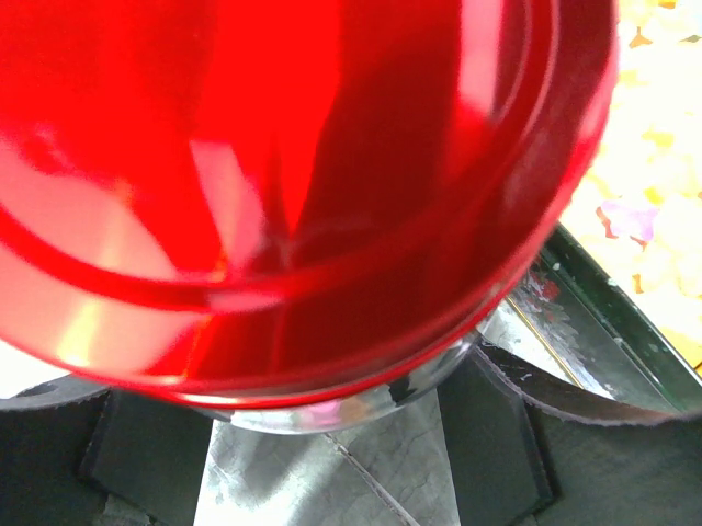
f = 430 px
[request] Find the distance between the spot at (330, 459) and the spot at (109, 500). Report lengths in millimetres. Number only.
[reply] 85
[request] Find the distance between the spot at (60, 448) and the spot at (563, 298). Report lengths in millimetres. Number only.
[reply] 128
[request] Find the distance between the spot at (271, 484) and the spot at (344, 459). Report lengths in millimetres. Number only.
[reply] 26
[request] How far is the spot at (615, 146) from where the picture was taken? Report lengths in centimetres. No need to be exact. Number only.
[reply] 17
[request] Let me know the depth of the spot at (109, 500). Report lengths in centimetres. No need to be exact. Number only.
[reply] 7
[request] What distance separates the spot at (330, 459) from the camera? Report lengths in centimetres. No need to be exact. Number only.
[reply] 15
